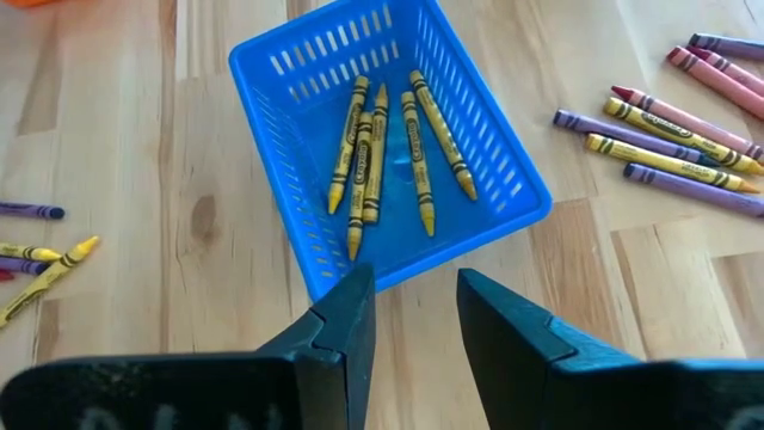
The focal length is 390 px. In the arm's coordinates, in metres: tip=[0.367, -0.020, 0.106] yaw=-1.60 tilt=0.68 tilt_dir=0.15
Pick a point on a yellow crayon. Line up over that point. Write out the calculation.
Yellow crayon: pixel (431, 108)
Going straight down, the gripper lands at: (437, 310)
Gap right in the image: about 0.001 m
Gap up in the image: about 0.120 m
Image right, in the arm's axes = (cos(yaw), sin(yaw)) = (cos(-1.60), sin(-1.60)) = (-0.029, -1.000)
Image up, in the arm's axes = (-sin(yaw), cos(yaw)) = (1.000, -0.029)
Move = gap right * image right + gap up * image up = 0.001 * (-0.029, -1.000) + 0.120 * (1.000, -0.029) = (0.120, -0.004) m
New position = tip + move = (0.367, -0.020) + (0.120, -0.004) = (0.487, -0.024) m
Length of the move = sqrt(0.120^2 + (-0.004)^2) = 0.120 m
Lined up before moving (within 0.02 m)? 0.120 >= 0.02, so no
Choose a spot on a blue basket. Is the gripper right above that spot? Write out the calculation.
Blue basket: pixel (377, 40)
Going straight down, the gripper lands at: (437, 310)
Gap right in the image: about -0.030 m
Gap up in the image: about 0.158 m
Image right, in the arm's axes = (cos(yaw), sin(yaw)) = (cos(-1.60), sin(-1.60)) = (-0.029, -1.000)
Image up, in the arm's axes = (-sin(yaw), cos(yaw)) = (1.000, -0.029)
Move = gap right * image right + gap up * image up = -0.030 * (-0.029, -1.000) + 0.158 * (1.000, -0.029) = (0.159, 0.025) m
New position = tip + move = (0.367, -0.020) + (0.159, 0.025) = (0.526, 0.005) m
Length of the move = sqrt(0.159^2 + 0.025^2) = 0.161 m
Lined up (within 0.02 m)? 0.161 >= 0.02, so no
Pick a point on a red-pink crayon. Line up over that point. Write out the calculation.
Red-pink crayon: pixel (718, 81)
Going straight down, the gripper lands at: (437, 310)
Gap right in the image: about 0.167 m
Gap up in the image: about 0.127 m
Image right, in the arm's axes = (cos(yaw), sin(yaw)) = (cos(-1.60), sin(-1.60)) = (-0.029, -1.000)
Image up, in the arm's axes = (-sin(yaw), cos(yaw)) = (1.000, -0.029)
Move = gap right * image right + gap up * image up = 0.167 * (-0.029, -1.000) + 0.127 * (1.000, -0.029) = (0.122, -0.171) m
New position = tip + move = (0.367, -0.020) + (0.122, -0.171) = (0.489, -0.191) m
Length of the move = sqrt(0.122^2 + (-0.171)^2) = 0.210 m
Lined up before moving (within 0.02 m)? 0.210 >= 0.02, so no
